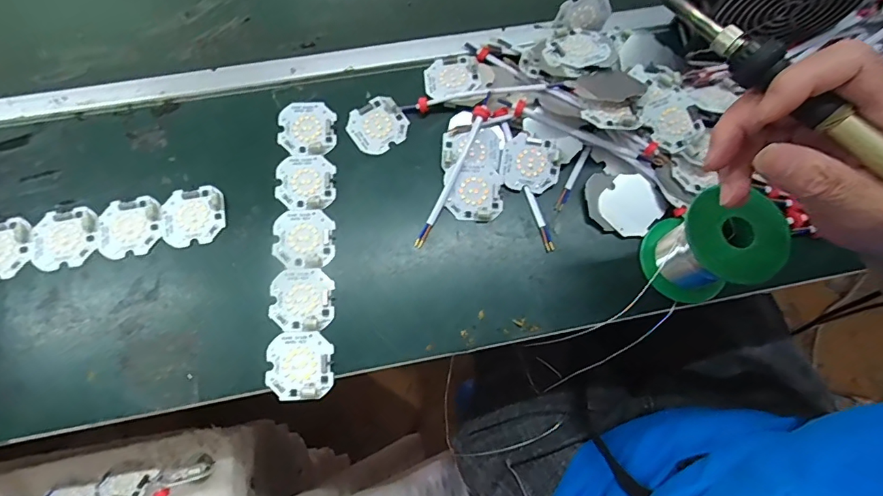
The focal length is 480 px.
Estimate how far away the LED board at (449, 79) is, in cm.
40.9
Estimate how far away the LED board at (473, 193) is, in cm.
38.1
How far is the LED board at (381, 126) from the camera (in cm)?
39.8
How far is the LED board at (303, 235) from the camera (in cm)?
36.8
